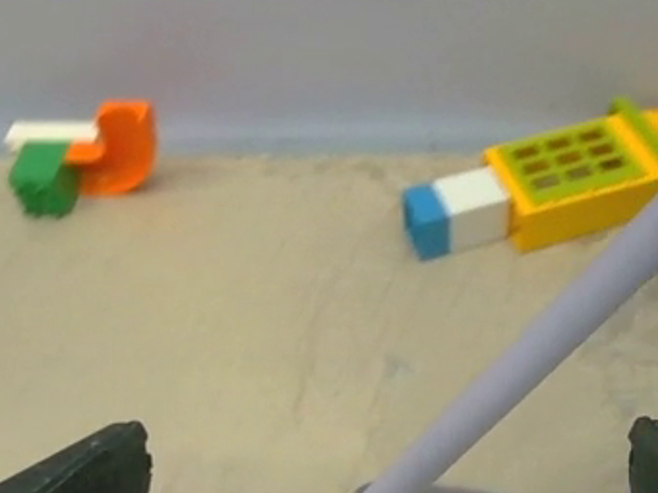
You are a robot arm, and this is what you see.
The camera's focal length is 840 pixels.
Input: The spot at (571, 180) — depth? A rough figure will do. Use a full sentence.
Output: Measured from the camera, the spot at (571, 180) is 0.50 metres away.
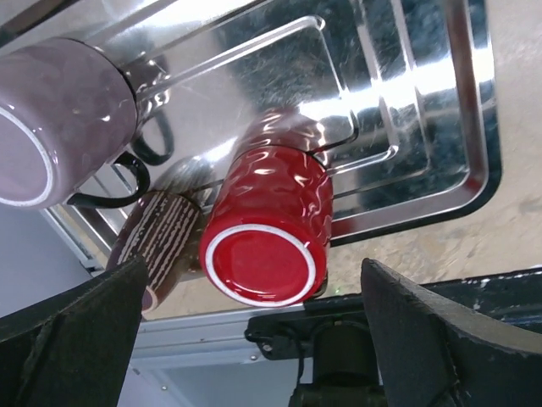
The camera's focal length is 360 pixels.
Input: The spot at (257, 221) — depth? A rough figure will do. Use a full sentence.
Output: Measured from the camera, the spot at (257, 221) is 0.21 metres away.
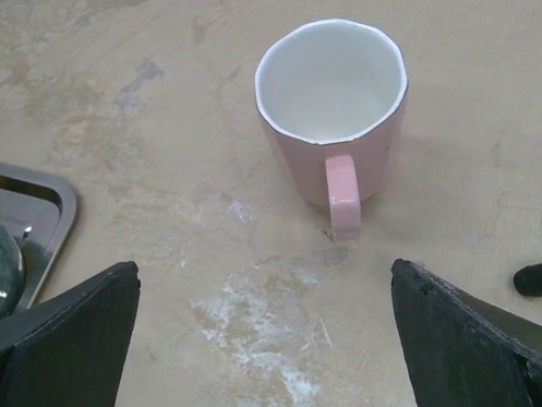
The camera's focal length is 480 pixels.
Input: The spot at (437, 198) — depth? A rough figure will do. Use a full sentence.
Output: Measured from the camera, the spot at (437, 198) is 0.33 metres away.
